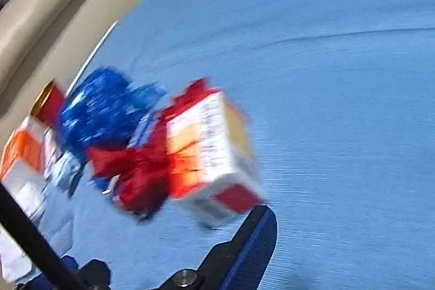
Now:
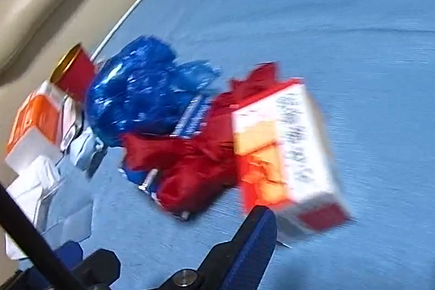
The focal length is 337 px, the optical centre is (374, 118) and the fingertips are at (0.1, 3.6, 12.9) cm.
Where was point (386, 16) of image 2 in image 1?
[304, 26]
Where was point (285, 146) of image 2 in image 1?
[202, 142]
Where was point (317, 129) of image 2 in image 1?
[229, 126]
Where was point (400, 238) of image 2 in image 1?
[303, 213]
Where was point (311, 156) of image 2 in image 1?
[220, 147]
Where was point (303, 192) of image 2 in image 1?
[212, 175]
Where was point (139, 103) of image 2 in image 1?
[99, 122]
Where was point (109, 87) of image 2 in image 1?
[74, 111]
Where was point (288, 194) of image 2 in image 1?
[201, 178]
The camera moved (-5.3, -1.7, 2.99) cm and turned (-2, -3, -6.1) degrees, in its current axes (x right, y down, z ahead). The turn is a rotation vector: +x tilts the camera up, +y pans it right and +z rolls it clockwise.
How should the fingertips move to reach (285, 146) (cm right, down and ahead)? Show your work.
Match in image 1: (202, 142)
Lens distortion: too large to triangulate
Depth by eye: about 17.1 cm
Right of the camera: about -4.7 cm
Down from the camera: about 1.4 cm
From the fingertips = (right, down, depth) - fingertips = (-4.7, 1.4, 17.1) - (0.1, 3.6, 12.9) = (-4.8, -2.2, 4.2) cm
Between the fingers? no
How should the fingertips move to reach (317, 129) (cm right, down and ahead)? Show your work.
Match in image 1: (229, 126)
Lens distortion: too large to triangulate
Depth by eye: about 17.6 cm
Right of the camera = (x - centre x) * depth / focal length = (317 - 374) * 17.6 / 337 = -3.0 cm
Down from the camera = (y - centre y) * depth / focal length = (129 - 118) * 17.6 / 337 = 0.6 cm
From the fingertips = (right, down, depth) - fingertips = (-3.0, 0.6, 17.6) - (0.1, 3.6, 12.9) = (-3.1, -3.0, 4.7) cm
Between the fingers? no
